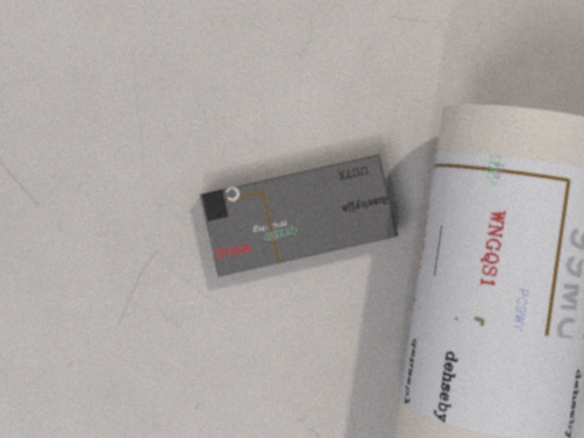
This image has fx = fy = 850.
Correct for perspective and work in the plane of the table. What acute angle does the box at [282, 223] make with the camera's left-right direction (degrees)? 13 degrees.
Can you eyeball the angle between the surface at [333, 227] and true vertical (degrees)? 90 degrees.
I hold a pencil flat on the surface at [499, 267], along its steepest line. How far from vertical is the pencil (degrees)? 70 degrees.
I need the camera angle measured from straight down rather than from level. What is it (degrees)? 2 degrees.
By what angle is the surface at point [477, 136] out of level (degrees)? 45 degrees.
